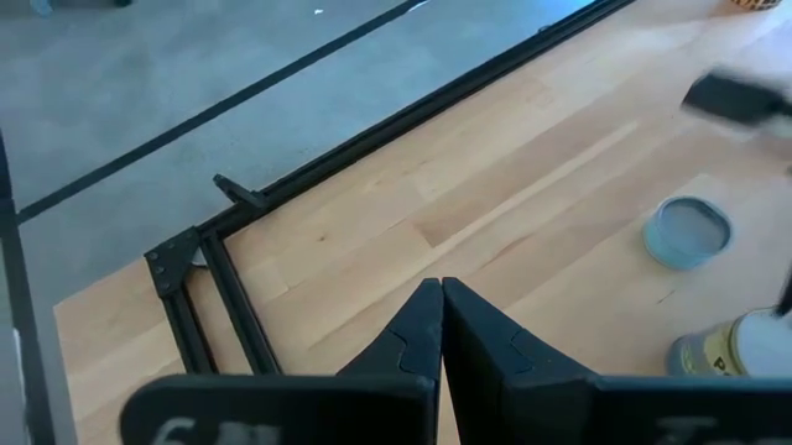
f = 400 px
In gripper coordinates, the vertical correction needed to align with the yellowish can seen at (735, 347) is 0.112m down.
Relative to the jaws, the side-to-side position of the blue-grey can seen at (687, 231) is 0.263m right.
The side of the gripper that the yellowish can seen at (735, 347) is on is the right.
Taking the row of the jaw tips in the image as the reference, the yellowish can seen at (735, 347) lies below it.
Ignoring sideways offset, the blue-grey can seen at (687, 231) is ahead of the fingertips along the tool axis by 0.258m.
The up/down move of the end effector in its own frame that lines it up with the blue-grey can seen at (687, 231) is 0.079m down.
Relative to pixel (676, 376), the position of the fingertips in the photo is higher.
